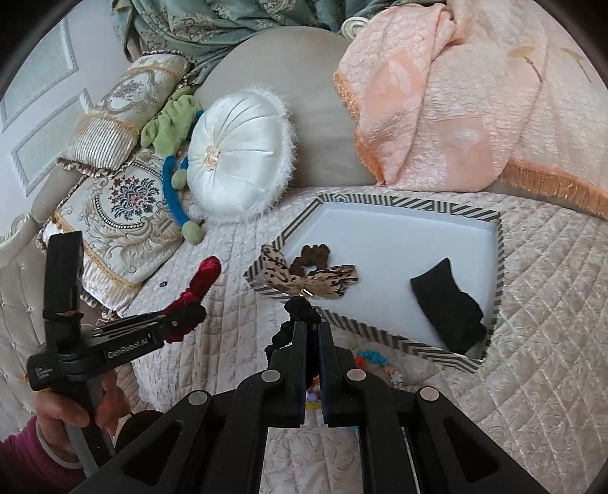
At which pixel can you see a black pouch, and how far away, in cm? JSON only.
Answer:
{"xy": [448, 304], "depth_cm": 19.8}

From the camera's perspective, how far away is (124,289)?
526 mm

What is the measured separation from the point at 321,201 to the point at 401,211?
0.525 feet

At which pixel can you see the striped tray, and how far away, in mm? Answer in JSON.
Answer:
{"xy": [500, 266], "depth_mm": 203}

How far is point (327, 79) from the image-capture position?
1.325 ft

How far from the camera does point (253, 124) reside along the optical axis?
0.453 meters

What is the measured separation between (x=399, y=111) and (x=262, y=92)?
363mm

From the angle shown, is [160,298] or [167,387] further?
[160,298]

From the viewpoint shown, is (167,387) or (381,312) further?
(167,387)

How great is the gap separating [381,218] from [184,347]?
39.4 cm

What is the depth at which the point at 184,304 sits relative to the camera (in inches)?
7.88

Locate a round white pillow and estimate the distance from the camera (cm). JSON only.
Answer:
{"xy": [239, 160], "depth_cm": 48.7}

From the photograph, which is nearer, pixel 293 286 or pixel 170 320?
pixel 170 320

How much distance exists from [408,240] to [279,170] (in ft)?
1.065

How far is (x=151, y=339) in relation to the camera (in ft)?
0.429

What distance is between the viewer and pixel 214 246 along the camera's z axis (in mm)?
548

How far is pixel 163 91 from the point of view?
576 millimetres

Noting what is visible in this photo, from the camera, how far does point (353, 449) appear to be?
162 millimetres

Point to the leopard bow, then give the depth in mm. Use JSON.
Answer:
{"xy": [312, 279], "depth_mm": 311}

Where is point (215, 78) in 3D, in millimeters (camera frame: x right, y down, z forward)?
(-310, -654, 556)

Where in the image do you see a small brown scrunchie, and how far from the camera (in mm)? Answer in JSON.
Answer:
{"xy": [314, 255], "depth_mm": 346}

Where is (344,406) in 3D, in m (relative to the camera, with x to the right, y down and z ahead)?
(0.012, 0.044, 0.067)
